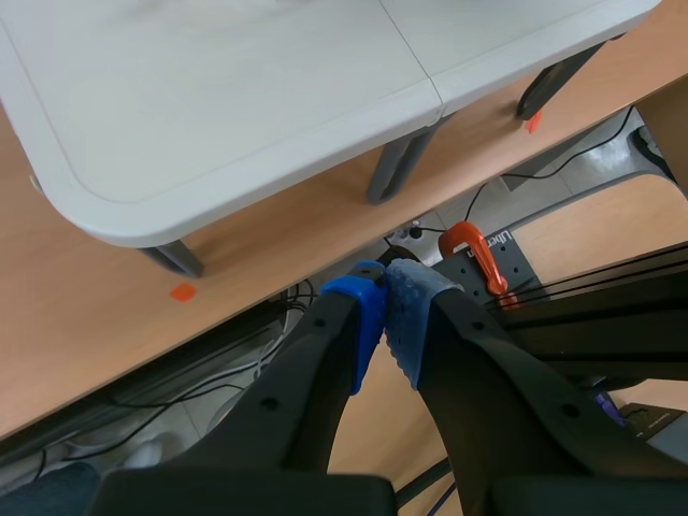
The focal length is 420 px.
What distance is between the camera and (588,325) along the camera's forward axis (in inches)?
11.11

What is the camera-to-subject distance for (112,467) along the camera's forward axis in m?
1.03

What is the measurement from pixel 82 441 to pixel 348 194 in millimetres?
967

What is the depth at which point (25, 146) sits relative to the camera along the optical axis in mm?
267

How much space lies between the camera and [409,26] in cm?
32.2

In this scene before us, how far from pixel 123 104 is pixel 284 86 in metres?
0.11

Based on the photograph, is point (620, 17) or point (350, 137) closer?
point (350, 137)

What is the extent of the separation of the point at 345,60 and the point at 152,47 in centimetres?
13.7

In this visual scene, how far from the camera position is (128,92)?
0.938 feet

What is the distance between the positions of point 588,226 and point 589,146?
3.467 ft

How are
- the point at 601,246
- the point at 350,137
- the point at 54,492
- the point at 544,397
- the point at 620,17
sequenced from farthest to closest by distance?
the point at 54,492, the point at 601,246, the point at 620,17, the point at 350,137, the point at 544,397

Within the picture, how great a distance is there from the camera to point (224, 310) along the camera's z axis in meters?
0.48

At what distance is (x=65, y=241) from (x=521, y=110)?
59.3 centimetres

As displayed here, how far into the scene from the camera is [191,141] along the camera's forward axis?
28.6 centimetres

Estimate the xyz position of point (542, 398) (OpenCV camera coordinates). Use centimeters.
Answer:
(3.2, 2.2, 6.9)

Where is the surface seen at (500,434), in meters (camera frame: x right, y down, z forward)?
(0.028, 0.031, 0.077)

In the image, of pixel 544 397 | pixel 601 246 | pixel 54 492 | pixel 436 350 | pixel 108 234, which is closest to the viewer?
pixel 544 397

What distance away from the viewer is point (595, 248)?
0.54 metres

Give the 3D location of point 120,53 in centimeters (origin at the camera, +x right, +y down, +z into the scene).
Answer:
(-15.8, -14.9, 29.1)

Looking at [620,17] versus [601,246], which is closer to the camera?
[620,17]

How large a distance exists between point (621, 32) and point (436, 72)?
7.36 inches

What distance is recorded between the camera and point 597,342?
28.0 centimetres
